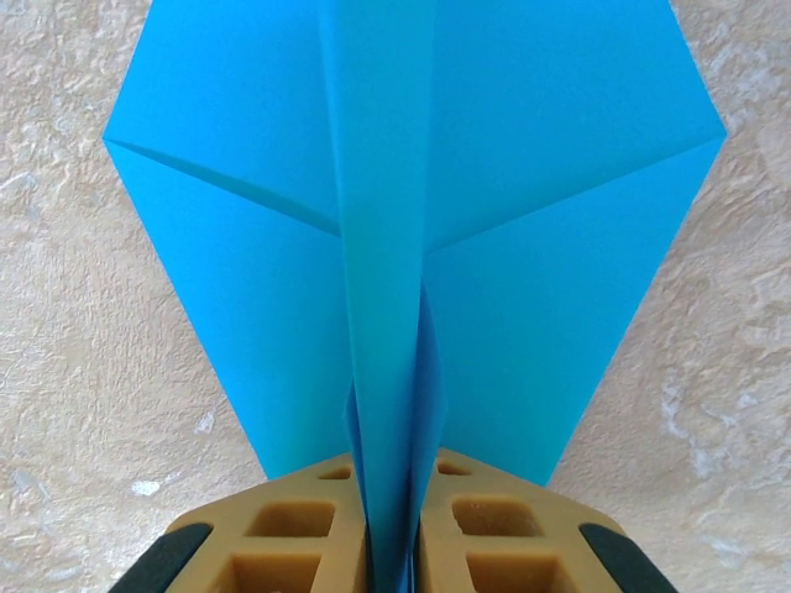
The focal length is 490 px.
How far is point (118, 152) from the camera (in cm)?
8.2
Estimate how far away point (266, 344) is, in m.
0.085
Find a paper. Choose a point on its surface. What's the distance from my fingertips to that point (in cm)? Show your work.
Where the fingertips would meet: at (396, 469), depth ≈ 9.4 cm
Paper: at (451, 126), depth ≈ 7.4 cm
Ahead = object depth − fingertip depth = 7.4 − 9.4 = -2.0 cm
Right of the fingertips ≈ 0.8 cm
Down from the fingertips ≈ -5.9 cm
Distance = √(ahead² + right² + down²) = √((-2.0)² + 0.8² + (-5.9)²) = 6.3 cm
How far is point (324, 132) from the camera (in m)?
0.077
